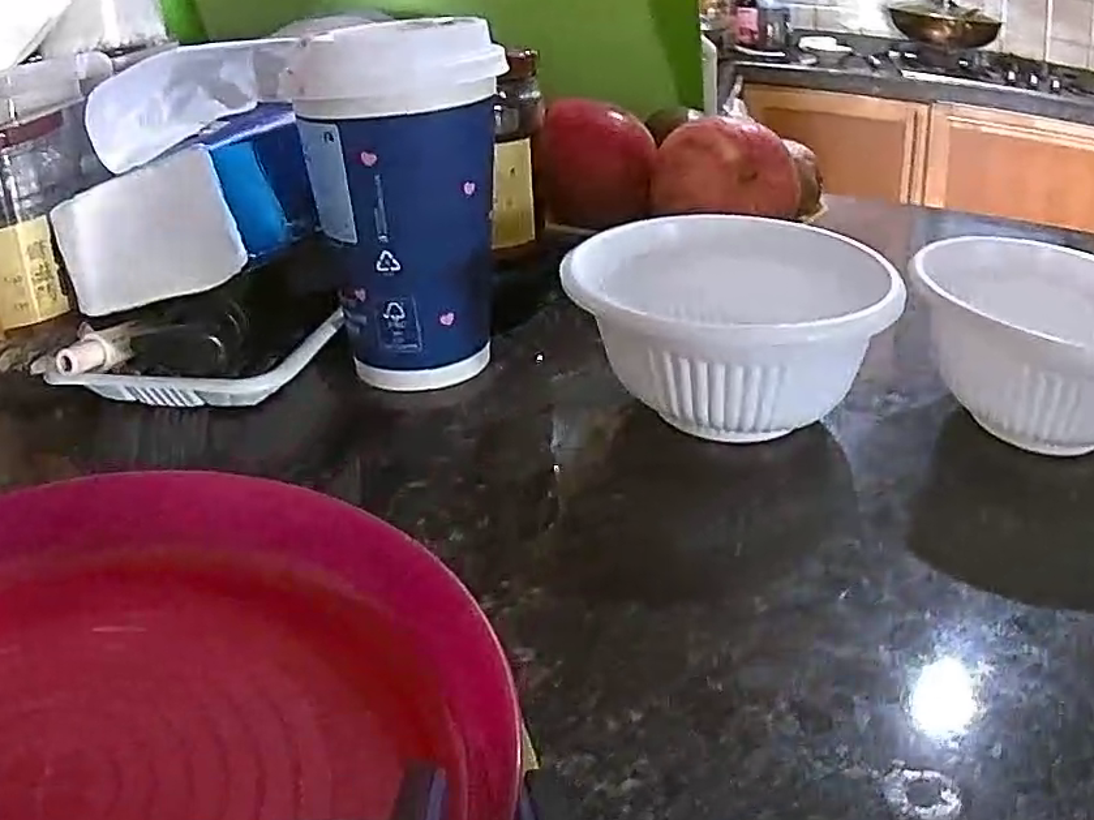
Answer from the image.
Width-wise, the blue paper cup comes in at 2.7 in.
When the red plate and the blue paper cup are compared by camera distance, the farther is the blue paper cup.
